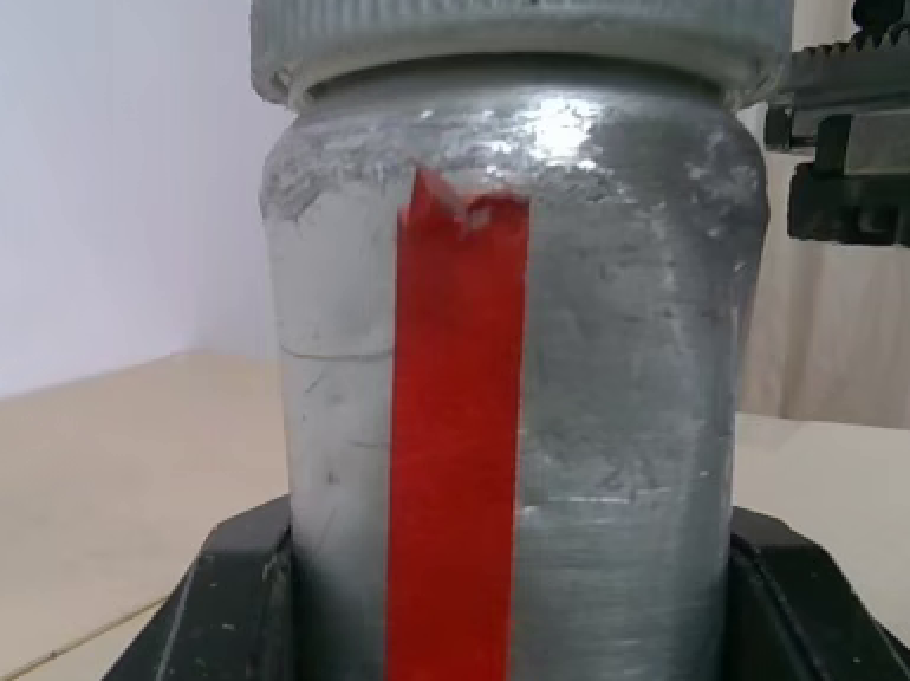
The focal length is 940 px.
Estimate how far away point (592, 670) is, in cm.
7.0
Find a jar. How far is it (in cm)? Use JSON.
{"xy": [504, 493], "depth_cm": 6.6}
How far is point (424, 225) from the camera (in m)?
0.06
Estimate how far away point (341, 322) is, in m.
0.07
